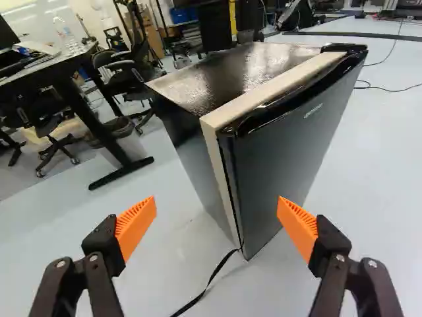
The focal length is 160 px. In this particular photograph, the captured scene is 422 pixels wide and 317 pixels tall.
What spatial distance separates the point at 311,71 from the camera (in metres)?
0.34

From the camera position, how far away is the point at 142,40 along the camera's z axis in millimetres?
1277

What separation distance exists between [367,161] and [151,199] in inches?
55.95

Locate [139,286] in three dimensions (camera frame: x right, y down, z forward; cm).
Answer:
(-40.1, 61.7, 79.3)

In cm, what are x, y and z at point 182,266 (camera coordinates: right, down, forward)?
(-18.6, 53.2, 82.0)

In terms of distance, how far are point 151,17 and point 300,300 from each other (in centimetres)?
540.4

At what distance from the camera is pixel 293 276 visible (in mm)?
718

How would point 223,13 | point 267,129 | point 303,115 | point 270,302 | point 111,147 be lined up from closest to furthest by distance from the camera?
point 267,129
point 303,115
point 270,302
point 111,147
point 223,13

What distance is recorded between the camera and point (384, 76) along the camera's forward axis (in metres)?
1.81

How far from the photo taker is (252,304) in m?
0.68

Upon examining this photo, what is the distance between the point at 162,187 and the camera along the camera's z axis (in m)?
1.21

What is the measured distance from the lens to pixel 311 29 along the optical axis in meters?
3.79

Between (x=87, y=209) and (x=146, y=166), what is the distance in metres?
0.54

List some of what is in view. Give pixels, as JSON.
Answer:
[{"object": "fridge", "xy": [186, 148]}]

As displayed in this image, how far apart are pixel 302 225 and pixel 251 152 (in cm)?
17.5

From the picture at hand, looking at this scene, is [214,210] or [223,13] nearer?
[214,210]

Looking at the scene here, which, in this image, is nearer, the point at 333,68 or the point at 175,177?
the point at 333,68

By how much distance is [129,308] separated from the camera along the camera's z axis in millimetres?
736
